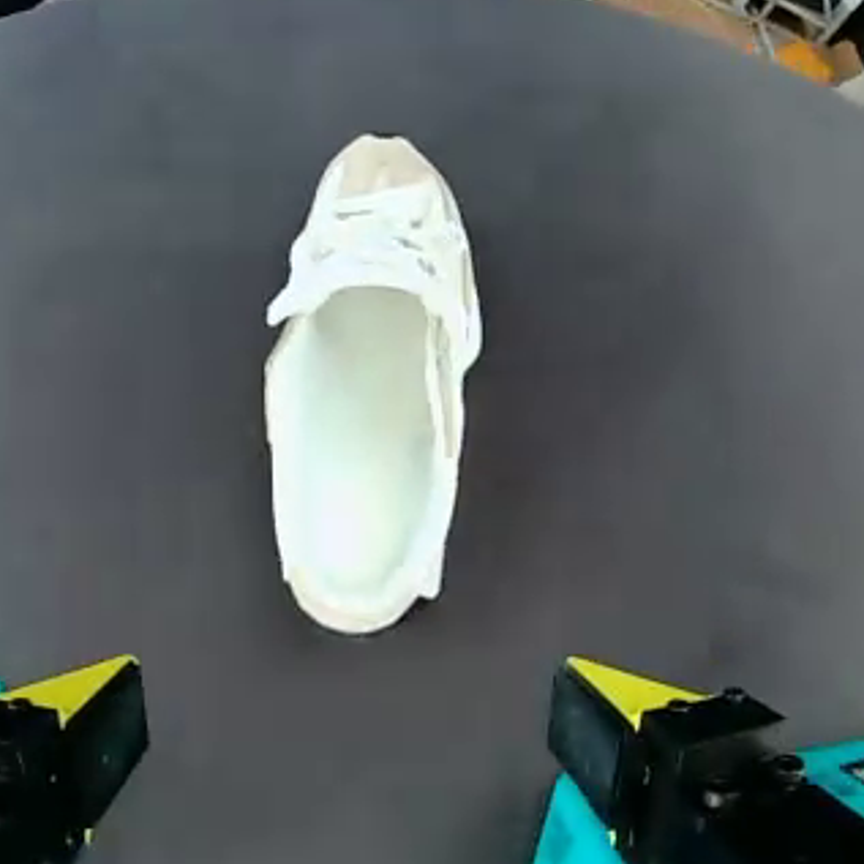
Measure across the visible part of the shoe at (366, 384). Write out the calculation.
Physical size ≈ 8.7 cm
Edge pixels: (264, 379), (460, 389)
Apparent size = √((460 − 264)² + (389 − 379)²) = 196 px
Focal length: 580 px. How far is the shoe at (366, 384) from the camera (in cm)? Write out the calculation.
Depth = focal length × physical size / apparent size = 580 × 8.7 / 196 = 25.7 cm
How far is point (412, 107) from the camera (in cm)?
37.4
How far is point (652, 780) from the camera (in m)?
0.063
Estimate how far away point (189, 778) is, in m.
0.343
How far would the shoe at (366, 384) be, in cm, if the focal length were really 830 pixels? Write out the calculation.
Depth = focal length × physical size / apparent size = 830 × 8.7 / 196 = 36.8 cm
